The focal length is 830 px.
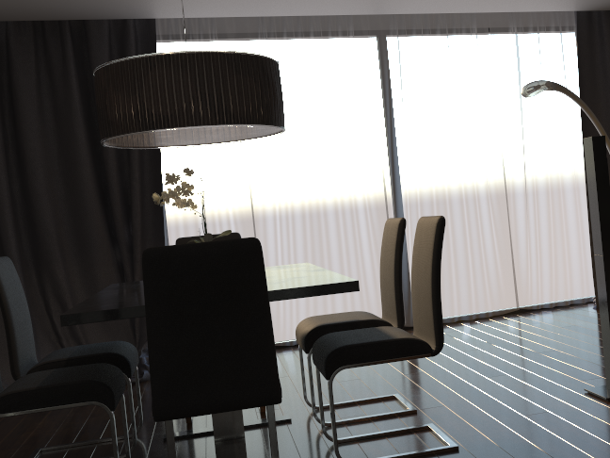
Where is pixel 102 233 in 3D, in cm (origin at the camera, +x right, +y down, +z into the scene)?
(-144, 3, 618)

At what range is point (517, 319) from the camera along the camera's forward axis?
22.0 feet

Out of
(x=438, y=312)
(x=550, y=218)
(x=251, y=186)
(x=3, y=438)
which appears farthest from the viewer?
(x=550, y=218)

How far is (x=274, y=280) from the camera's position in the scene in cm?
354

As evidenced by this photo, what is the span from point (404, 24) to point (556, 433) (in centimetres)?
427

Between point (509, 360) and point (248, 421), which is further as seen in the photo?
point (509, 360)

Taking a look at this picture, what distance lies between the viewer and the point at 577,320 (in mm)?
6287

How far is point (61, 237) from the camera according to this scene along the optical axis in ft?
20.1

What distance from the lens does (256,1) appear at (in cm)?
569

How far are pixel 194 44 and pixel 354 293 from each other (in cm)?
231

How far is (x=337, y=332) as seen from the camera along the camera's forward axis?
370cm

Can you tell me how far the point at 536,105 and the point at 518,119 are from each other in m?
0.25

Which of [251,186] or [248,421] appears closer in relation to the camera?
[248,421]

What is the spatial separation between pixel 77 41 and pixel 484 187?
3375 millimetres

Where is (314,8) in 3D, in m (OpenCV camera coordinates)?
(0.08, -1.59, 6.00)

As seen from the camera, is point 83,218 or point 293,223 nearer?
point 83,218

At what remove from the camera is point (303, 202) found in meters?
6.61

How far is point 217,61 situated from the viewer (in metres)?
3.42

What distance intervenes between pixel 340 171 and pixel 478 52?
1595 mm

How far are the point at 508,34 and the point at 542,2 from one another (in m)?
0.81

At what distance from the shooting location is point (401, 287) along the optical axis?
4064 mm

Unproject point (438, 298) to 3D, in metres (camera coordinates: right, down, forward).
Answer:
(0.55, 0.28, 3.36)

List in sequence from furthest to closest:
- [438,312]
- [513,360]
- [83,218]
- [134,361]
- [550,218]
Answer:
[550,218], [83,218], [513,360], [134,361], [438,312]
